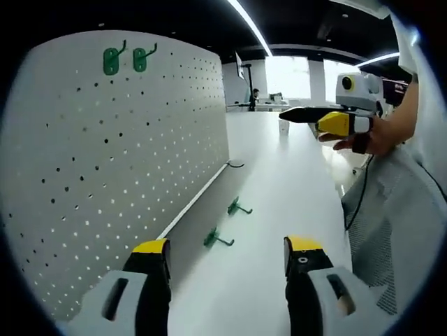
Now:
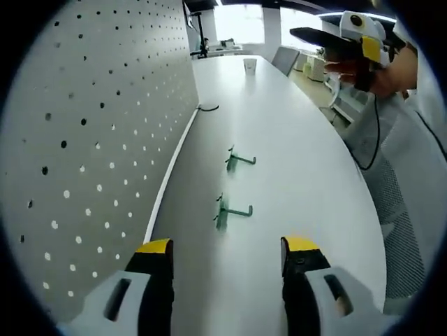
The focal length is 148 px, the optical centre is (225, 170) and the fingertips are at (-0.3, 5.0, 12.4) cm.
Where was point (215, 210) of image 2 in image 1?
[208, 236]
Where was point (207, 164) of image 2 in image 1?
[214, 208]
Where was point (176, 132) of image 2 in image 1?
[198, 183]
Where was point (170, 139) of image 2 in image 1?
[189, 189]
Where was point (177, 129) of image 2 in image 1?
[200, 180]
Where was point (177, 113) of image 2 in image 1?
[205, 165]
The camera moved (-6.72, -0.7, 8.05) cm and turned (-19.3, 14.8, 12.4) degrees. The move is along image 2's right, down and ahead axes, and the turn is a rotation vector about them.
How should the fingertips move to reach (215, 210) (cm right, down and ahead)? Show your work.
Same point in image 1: (208, 236)
Lens distortion: small
With the camera's turn undone = (208, 236) rotated by (19.3, -14.8, -12.4) degrees = (180, 190)
Shift in x = 180 − 215 = -35 px
Pixels from centre = 180 − 225 = -45 px
Depth = (focal length × move right − pixels from centre × move ahead) / shift = (148 × (-6.72) − (-45) × 8.05) / (-35) = (-994.56 − (-362.25)) / (-35) = -632.31 / (-35) = 18.1 cm
Right of the camera = (x − centre x) × depth / focal length = (215 − 225) × 18.1 / 148 = -1.2 cm
Down from the camera = (y − centre y) × depth / focal length = (210 − 170) × 18.1 / 148 = 4.9 cm
Offset = (right, down, depth) − fingertips = (-1.2, 4.9, 18.1) − (-0.3, 5.0, 12.4) = (-0.9, -0.1, 5.7) cm
Is that point where the fingertips would close? no
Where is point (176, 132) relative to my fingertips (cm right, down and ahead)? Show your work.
Same point in image 1: (198, 183)
Lens distortion: too large to triangulate
Estimated depth ≈ 25.7 cm
Right of the camera ≈ -9.2 cm
Down from the camera ≈ -7.0 cm
Offset = (right, down, depth) − fingertips = (-9.2, -7.0, 25.7) − (-0.3, 5.0, 12.4) = (-8.9, -12.0, 13.3) cm
Is that point where the fingertips would close? no
